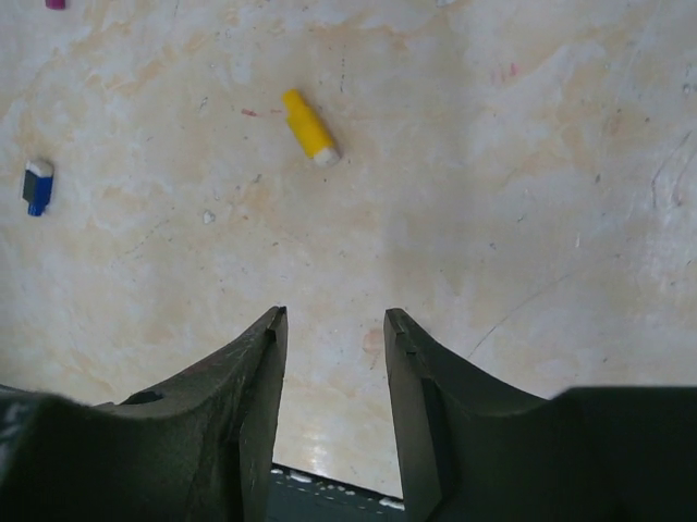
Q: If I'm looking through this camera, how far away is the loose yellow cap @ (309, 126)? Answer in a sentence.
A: That's 0.208 meters.
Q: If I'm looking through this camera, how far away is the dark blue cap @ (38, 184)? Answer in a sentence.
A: That's 0.297 meters.
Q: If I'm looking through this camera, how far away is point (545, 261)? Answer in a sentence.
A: That's 0.192 meters.
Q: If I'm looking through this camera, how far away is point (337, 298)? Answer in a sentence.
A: That's 0.237 meters.
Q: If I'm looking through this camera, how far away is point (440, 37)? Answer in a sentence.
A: That's 0.188 meters.
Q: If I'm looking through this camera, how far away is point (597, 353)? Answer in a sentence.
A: That's 0.192 meters.
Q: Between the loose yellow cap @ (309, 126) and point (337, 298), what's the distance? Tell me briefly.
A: Roughly 0.092 meters in a straight line.
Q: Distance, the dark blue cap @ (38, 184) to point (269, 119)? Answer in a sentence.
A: They're about 0.191 meters apart.
